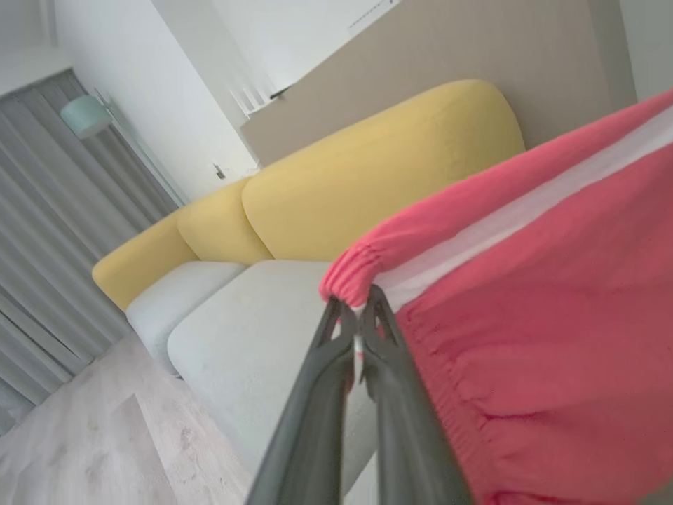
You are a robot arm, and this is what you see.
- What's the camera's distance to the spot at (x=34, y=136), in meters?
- 2.793 meters
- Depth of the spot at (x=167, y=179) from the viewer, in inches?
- 119.8 inches
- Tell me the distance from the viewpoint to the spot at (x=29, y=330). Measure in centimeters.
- 271.8 centimeters
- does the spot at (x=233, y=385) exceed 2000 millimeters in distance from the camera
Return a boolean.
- false
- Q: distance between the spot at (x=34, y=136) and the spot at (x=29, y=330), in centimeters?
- 153.7 centimeters
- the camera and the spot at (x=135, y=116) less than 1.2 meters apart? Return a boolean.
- false
